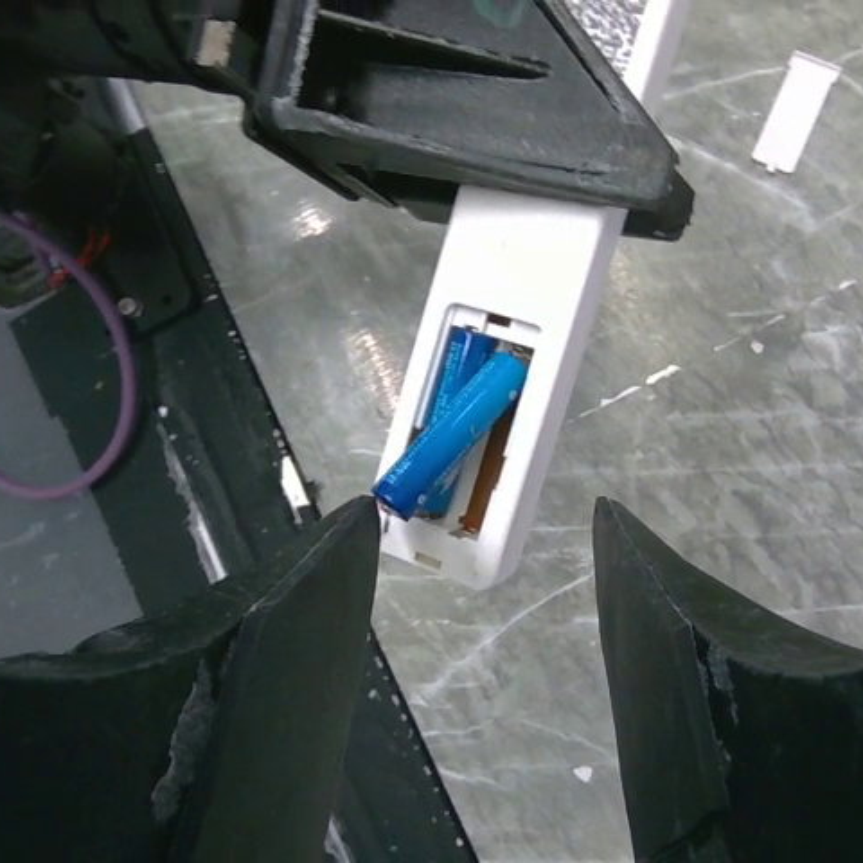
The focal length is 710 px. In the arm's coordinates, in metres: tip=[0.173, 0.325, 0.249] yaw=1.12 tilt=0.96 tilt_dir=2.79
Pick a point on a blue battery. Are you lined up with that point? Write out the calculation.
Blue battery: pixel (491, 391)
Going straight down, the gripper lands at: (490, 513)
Error right in the picture ≈ 0.000 m
Error up in the picture ≈ 0.027 m
Picture right, in the arm's axes = (cos(yaw), sin(yaw)) = (cos(1.12), sin(1.12)) = (0.436, 0.900)
Picture up, in the arm's axes = (-sin(yaw), cos(yaw)) = (-0.900, 0.436)
Move = error right × picture right + error up × picture up = 0.000 × (0.436, 0.900) + 0.027 × (-0.900, 0.436) = (-0.024, 0.012) m
Goal = tip + move = (0.173, 0.325) + (-0.024, 0.012) = (0.149, 0.337) m
Distance to move = √((-0.024)² + 0.012²) = 0.027 m
Lined up (within 0.02 m)? 0.027 ≥ 0.02, so no
